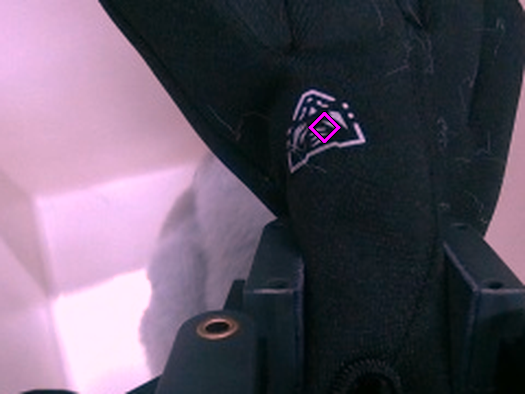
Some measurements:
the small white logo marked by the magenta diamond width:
1.5 centimeters.
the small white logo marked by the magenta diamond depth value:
9.7 centimeters.
